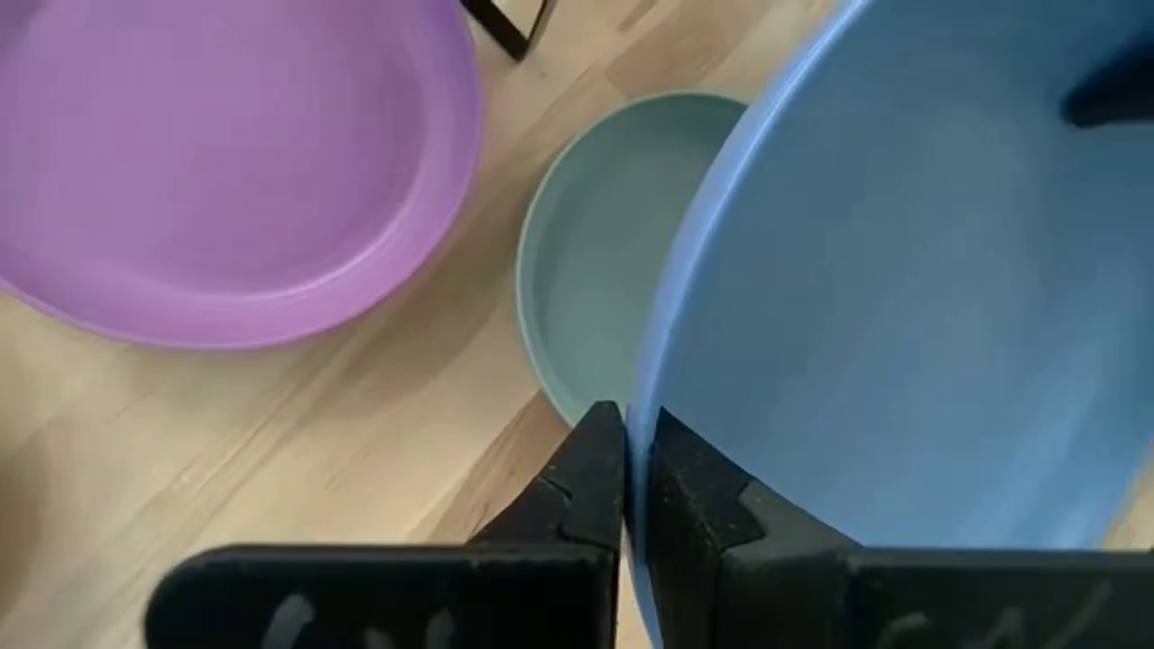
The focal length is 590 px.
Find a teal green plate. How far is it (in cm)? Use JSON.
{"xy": [622, 179], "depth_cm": 28.5}
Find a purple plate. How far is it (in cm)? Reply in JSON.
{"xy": [242, 136], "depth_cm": 23.7}
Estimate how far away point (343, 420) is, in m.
0.249
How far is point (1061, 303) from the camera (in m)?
0.158
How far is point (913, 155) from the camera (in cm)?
11.9
